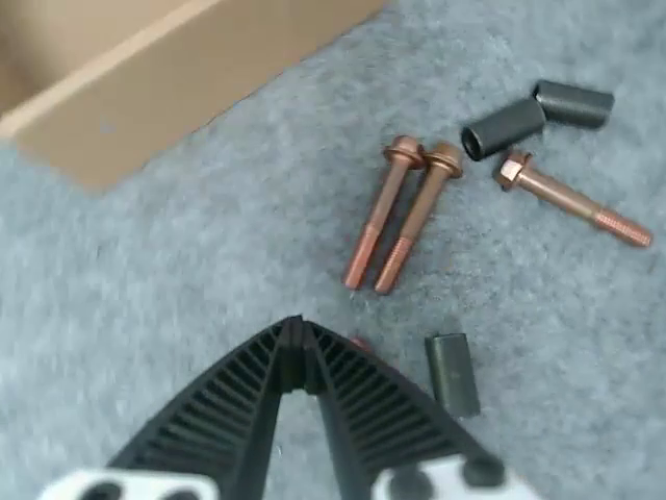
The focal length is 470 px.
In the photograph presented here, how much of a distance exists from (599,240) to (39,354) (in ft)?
0.89

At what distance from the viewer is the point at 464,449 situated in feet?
0.26

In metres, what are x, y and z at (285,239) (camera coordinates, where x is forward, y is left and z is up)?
(0.229, 0.023, 0.006)

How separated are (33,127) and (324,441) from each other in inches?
6.83

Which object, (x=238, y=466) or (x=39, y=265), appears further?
(x=39, y=265)

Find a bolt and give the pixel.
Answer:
(359,342)

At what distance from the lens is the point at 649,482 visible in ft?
0.66

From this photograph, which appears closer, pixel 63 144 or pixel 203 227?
pixel 63 144

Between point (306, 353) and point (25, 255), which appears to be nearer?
point (306, 353)

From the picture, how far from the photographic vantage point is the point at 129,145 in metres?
0.22

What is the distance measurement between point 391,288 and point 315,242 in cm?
4.3

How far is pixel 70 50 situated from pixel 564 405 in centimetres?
30.5

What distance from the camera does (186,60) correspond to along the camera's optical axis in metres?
0.19

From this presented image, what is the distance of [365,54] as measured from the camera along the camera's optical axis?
247mm

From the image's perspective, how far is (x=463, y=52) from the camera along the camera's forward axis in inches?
9.63

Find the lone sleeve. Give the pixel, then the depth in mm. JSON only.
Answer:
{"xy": [452, 372], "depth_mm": 198}

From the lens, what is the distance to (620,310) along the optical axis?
0.21 meters

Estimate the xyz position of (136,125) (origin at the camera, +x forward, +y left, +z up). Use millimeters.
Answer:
(212, 88, 56)

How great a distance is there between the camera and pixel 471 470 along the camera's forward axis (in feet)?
0.24
